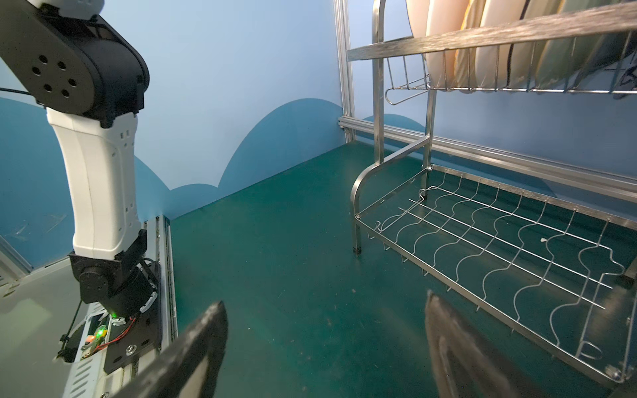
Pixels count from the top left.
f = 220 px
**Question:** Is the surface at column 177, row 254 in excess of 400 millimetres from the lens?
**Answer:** Yes.

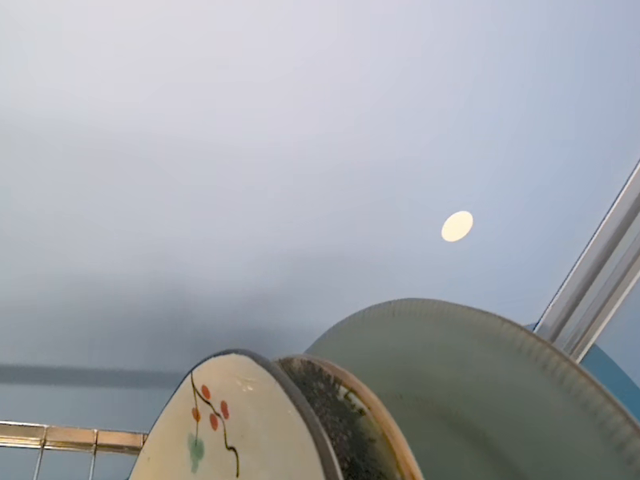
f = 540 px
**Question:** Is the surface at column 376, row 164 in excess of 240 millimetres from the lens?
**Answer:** Yes.

